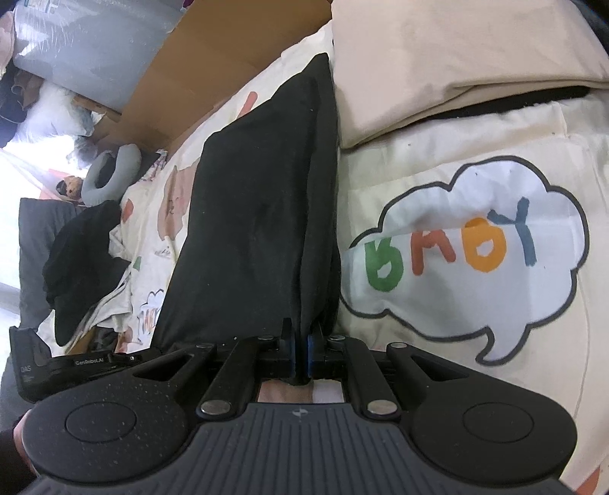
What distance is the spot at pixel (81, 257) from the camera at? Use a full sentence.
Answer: From where the picture was taken, the spot at pixel (81, 257) is about 619 mm away.
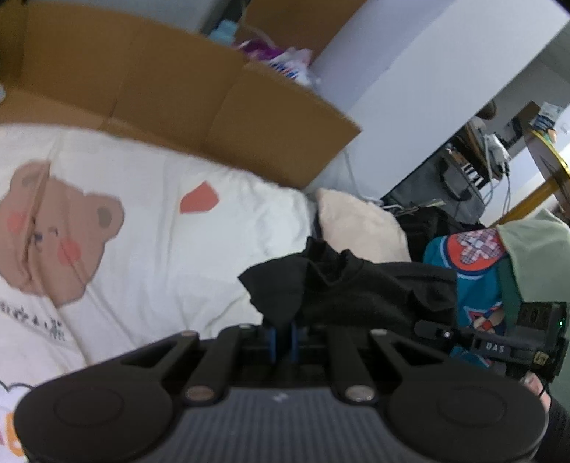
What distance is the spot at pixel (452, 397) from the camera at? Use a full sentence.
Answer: From where the picture was taken, the spot at pixel (452, 397) is about 49 mm away.
